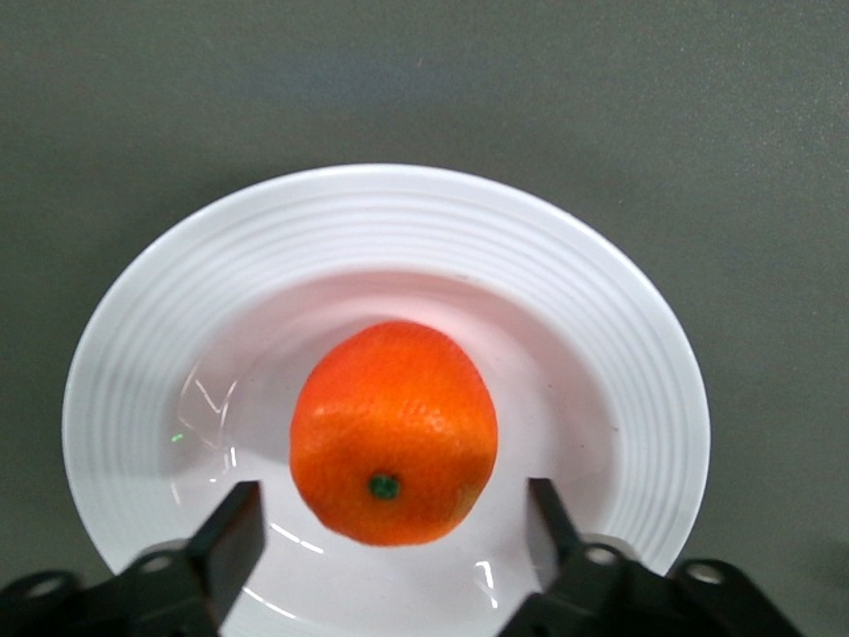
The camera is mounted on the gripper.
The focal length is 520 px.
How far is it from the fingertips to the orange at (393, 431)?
4.4 cm
